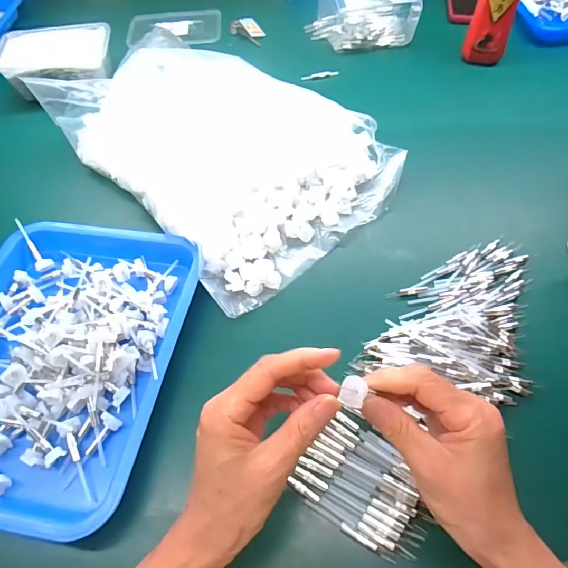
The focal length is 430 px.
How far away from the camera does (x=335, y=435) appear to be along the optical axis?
1.159 feet

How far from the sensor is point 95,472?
347 millimetres

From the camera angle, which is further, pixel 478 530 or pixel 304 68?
pixel 304 68

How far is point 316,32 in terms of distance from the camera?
75.9cm

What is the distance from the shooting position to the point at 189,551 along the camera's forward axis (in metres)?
0.239

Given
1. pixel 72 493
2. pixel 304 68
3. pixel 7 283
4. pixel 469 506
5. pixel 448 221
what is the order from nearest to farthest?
pixel 469 506, pixel 72 493, pixel 7 283, pixel 448 221, pixel 304 68

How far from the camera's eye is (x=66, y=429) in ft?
1.163

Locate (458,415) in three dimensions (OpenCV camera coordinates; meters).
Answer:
(0.103, 0.077, 0.250)

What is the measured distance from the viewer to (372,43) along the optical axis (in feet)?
2.368

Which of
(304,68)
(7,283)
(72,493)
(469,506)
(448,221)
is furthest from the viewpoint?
(304,68)

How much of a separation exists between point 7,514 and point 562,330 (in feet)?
1.649

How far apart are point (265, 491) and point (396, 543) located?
0.134 m

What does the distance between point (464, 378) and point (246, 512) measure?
0.227 metres

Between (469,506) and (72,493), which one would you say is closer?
(469,506)

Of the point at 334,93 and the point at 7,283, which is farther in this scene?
the point at 334,93

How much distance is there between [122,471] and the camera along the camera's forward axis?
32.3 centimetres

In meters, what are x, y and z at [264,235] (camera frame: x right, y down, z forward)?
(-0.022, -0.054, 0.475)

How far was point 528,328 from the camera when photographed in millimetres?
416

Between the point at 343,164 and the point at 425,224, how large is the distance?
126 mm

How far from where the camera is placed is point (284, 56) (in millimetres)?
735

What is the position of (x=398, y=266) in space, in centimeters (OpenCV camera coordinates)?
(12.6, -1.9, 46.8)

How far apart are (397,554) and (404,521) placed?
2.2 centimetres

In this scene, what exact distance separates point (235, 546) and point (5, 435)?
0.237 m
